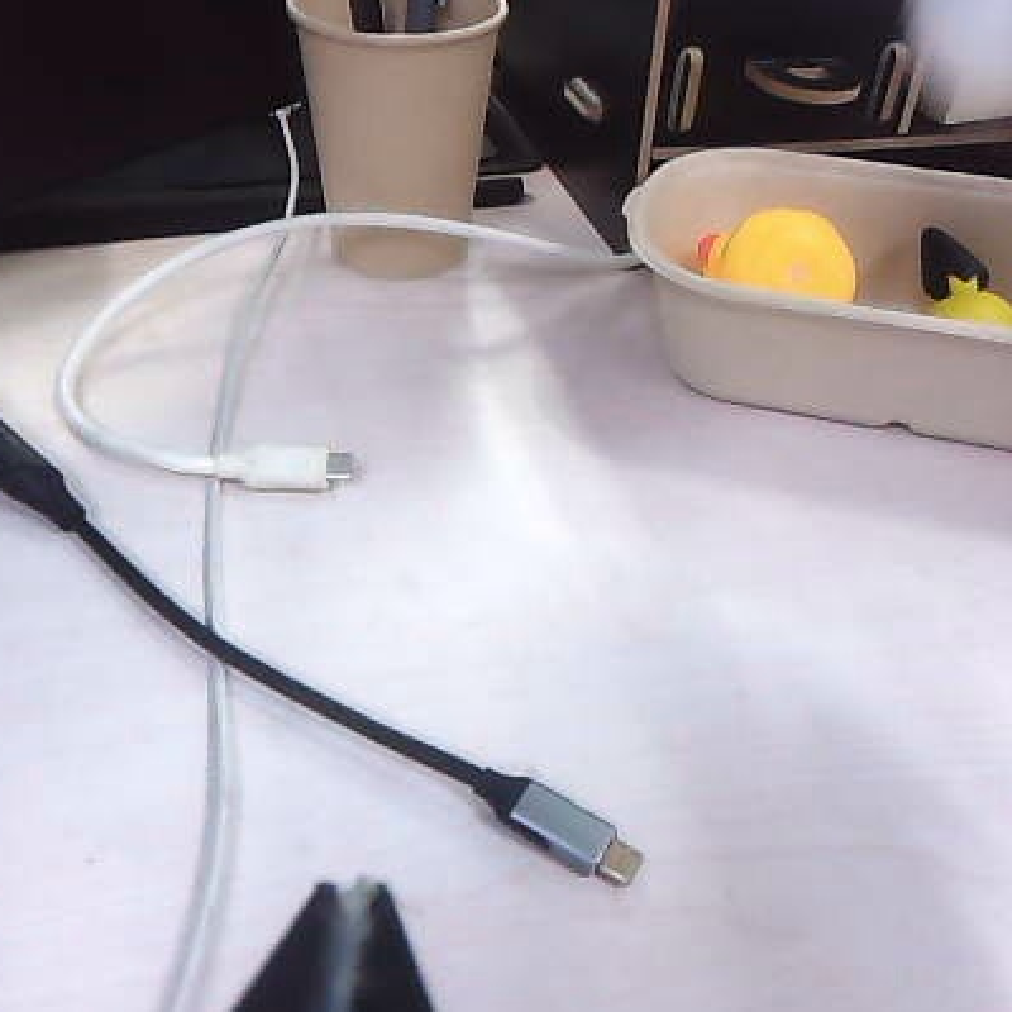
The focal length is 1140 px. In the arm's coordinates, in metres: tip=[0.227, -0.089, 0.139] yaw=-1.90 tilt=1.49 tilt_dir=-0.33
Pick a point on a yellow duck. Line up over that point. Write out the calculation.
Yellow duck: at (790, 256)
Where the gripper would land: below the picture
Gap right in the picture ≈ 0.114 m
Gap up in the picture ≈ 0.294 m
Picture right, in the arm's axes = (cos(yaw), sin(yaw)) = (cos(-1.90), sin(-1.90)) = (-0.323, -0.946)
Picture up, in the arm's axes = (-sin(yaw), cos(yaw)) = (0.946, -0.323)
Move = gap right · picture right + gap up · picture up = 0.114 · (-0.323, -0.946) + 0.294 · (0.946, -0.323) = (0.241, -0.203) m
New position = tip + move = (0.227, -0.089) + (0.241, -0.203) = (0.468, -0.292) m
Length of the move = √(0.241² + (-0.203)²) = 0.315 m
Lined up to begin with (within 0.02 m)? 0.315 ≥ 0.02, so no
